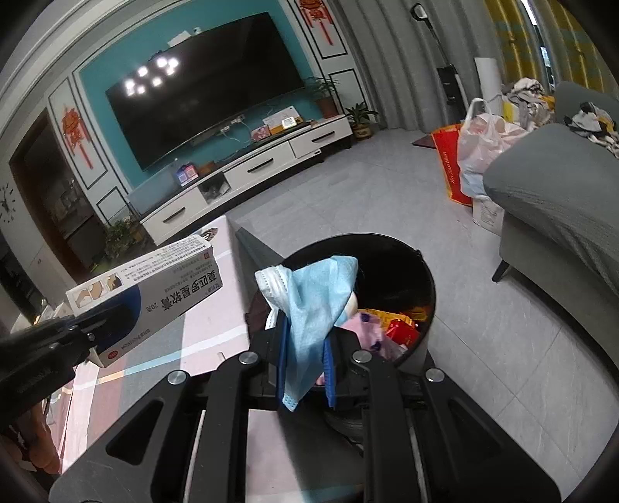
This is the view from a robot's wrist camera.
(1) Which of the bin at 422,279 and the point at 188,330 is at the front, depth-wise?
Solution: The bin at 422,279
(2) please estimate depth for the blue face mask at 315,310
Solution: Approx. 9.7 centimetres
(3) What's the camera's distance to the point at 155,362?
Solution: Approx. 28.1 centimetres
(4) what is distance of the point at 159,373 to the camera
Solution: Approx. 26.2 centimetres
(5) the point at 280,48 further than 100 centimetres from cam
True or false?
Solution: True
